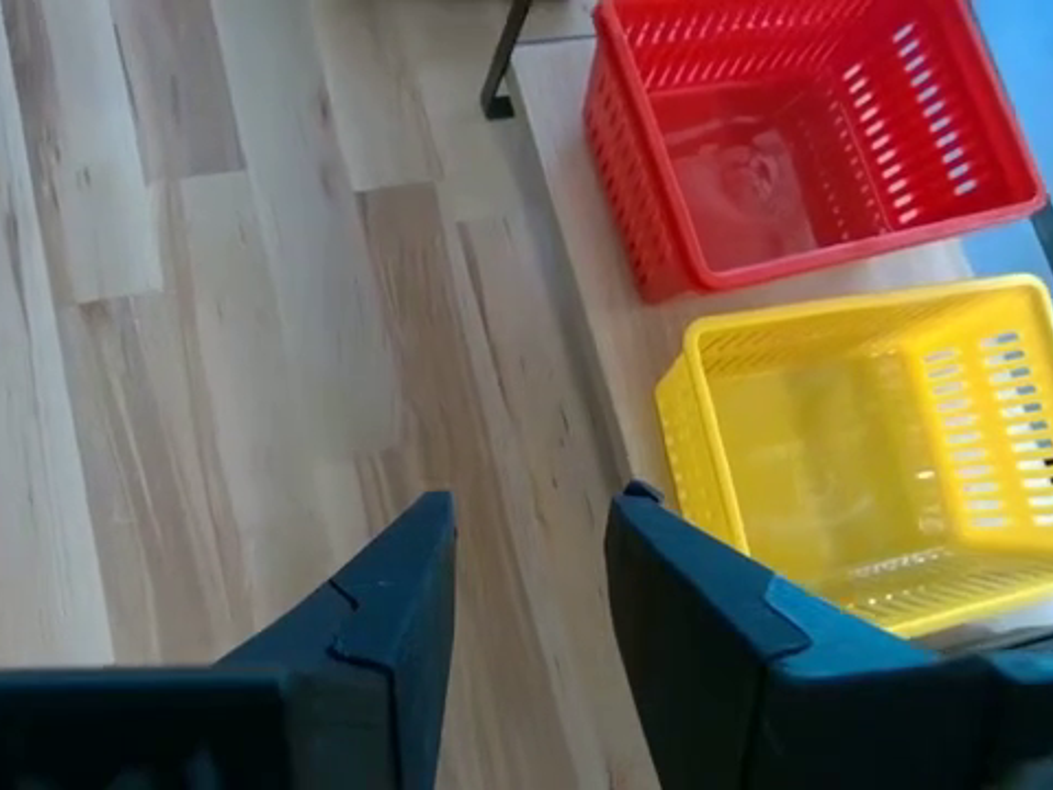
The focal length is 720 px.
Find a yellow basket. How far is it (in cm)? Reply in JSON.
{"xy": [885, 459], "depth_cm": 32.4}
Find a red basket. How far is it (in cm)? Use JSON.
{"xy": [801, 132], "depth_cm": 35.0}
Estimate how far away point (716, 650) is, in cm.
7.0
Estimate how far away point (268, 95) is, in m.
0.33
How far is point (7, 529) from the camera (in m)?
0.28
